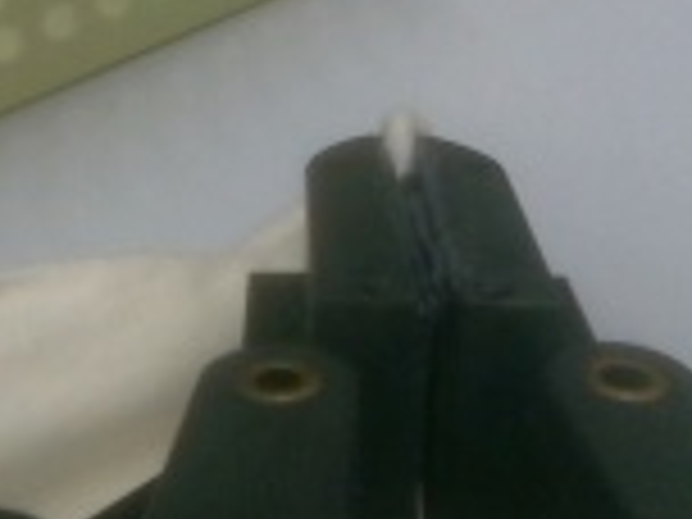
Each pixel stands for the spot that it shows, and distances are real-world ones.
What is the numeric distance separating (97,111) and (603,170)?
0.419ft

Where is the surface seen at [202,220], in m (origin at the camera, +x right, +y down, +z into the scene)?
(-0.033, -0.009, 0.229)

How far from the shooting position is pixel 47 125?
25.1cm

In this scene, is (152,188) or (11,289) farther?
(152,188)

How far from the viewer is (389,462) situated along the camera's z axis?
0.271 feet

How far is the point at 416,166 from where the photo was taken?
104 mm

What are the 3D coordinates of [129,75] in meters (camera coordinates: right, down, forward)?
(-0.059, -0.050, 0.263)

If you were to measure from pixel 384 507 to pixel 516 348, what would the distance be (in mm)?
17

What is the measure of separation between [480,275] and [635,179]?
0.527 feet

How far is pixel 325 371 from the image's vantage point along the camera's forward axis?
0.241 feet

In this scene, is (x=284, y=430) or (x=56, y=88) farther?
(x=56, y=88)

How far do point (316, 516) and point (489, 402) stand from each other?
1.03 inches

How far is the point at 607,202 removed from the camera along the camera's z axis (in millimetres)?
228

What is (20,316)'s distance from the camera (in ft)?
0.694

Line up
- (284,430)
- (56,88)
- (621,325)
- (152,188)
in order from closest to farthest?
(284,430) → (621,325) → (152,188) → (56,88)

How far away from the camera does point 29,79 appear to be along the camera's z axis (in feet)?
0.819

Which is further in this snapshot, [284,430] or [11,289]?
[11,289]

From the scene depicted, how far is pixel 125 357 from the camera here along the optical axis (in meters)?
0.206

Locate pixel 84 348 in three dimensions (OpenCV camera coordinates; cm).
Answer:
(-5.5, 1.8, 20.7)

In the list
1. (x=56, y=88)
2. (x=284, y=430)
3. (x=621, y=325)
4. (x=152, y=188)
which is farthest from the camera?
(x=56, y=88)

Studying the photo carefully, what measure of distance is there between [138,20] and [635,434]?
217 millimetres

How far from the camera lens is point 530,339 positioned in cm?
8.0
